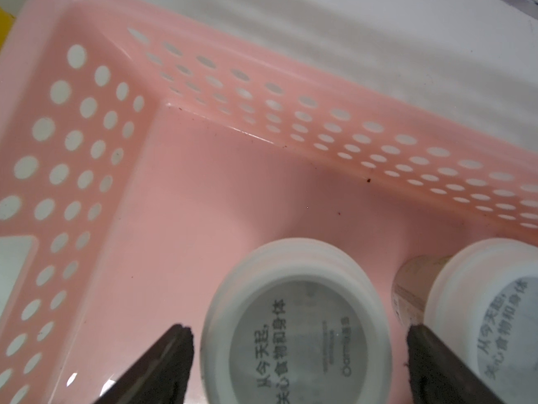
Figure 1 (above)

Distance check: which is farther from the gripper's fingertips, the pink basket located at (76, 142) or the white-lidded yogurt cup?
the pink basket
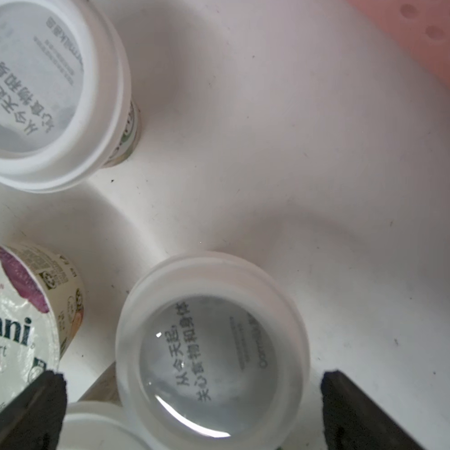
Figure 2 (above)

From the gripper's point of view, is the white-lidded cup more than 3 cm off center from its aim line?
no
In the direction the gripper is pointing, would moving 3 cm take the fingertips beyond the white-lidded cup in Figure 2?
yes
